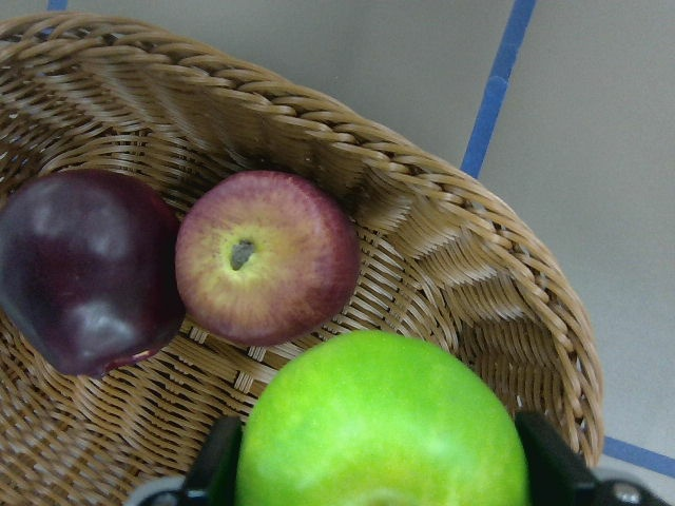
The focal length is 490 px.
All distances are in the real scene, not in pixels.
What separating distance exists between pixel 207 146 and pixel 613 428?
25.5cm

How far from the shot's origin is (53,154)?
0.253 m

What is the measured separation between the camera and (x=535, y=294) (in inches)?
7.20

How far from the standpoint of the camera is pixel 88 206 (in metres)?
0.183

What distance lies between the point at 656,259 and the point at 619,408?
0.080 metres

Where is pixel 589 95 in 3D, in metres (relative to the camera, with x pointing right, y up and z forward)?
(0.125, 0.079, 0.245)

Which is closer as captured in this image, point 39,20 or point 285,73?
point 39,20

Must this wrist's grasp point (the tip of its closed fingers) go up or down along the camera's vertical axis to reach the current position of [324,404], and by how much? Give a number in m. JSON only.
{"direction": "up", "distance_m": 0.018}

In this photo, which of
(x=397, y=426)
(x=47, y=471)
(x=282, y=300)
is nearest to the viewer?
(x=397, y=426)

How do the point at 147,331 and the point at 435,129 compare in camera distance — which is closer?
the point at 147,331

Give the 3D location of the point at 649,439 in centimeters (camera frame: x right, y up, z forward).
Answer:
(16.3, -9.8, 25.6)

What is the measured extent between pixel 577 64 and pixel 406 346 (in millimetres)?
185

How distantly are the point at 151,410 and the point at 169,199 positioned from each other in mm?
112

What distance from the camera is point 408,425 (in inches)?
4.83

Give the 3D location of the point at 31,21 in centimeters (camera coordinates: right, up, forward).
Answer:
(-12.1, 9.1, 19.1)

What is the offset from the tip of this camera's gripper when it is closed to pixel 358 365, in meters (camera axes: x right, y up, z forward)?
(-0.007, 0.026, -0.024)

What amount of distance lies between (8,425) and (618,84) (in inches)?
13.96

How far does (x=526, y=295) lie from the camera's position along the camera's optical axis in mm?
185

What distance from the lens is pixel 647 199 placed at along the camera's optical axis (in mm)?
247

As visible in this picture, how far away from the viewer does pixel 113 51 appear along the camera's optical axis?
18.9cm

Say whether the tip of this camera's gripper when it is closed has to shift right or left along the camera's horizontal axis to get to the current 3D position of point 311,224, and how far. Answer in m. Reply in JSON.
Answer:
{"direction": "left", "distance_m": 0.022}

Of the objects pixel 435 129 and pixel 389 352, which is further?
pixel 435 129

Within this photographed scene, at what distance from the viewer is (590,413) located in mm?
190

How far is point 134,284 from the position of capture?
18.6 cm

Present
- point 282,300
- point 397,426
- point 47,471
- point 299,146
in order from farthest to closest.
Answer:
point 47,471 > point 299,146 > point 282,300 > point 397,426

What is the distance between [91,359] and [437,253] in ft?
0.490

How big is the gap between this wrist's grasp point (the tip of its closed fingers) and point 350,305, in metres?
0.094
